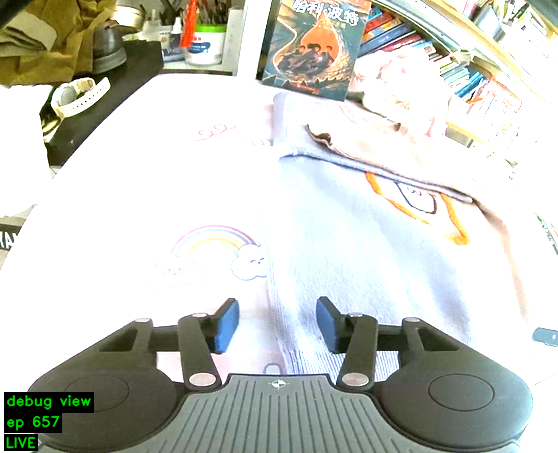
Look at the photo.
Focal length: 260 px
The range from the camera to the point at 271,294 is 17 cm.
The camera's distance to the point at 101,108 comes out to 26 cm.
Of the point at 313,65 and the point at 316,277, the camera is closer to the point at 316,277.
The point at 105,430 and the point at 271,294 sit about 14 cm from each other.
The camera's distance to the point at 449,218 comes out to 28 cm.
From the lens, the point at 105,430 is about 4 cm away.
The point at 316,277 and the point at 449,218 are 22 cm apart.
